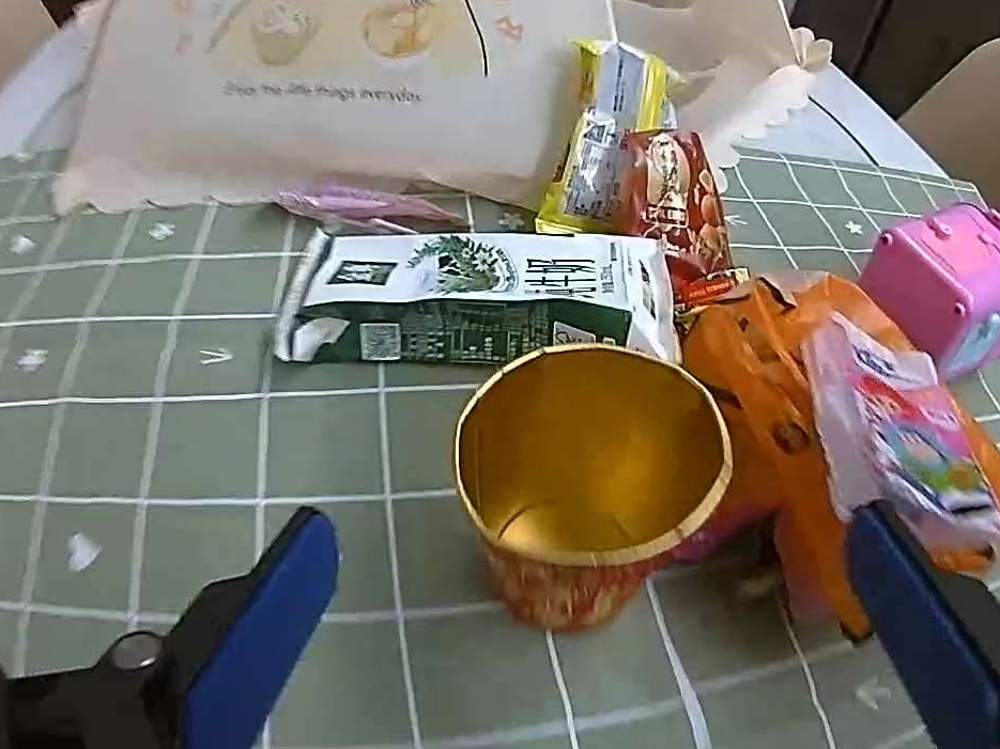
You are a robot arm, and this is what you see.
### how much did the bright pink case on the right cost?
Can't tell from a photo.

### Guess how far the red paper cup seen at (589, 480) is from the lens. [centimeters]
~22.5 centimeters

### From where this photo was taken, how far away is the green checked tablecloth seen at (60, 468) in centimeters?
~19.9 centimeters

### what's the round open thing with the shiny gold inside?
It's a paper cup, empty as far as I can see.

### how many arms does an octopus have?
Eight.

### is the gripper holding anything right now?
No, the jaws are open and empty.

